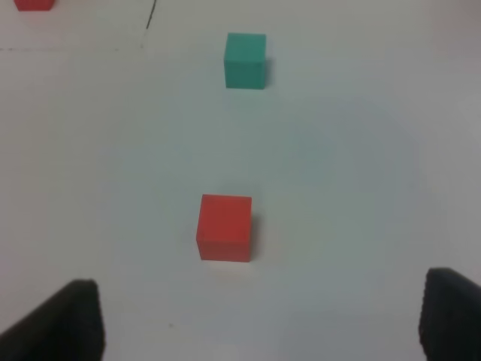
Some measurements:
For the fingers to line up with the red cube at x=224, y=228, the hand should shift 1.0cm left.
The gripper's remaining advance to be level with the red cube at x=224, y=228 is 21.2cm.
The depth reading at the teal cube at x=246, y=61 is 45.8cm.
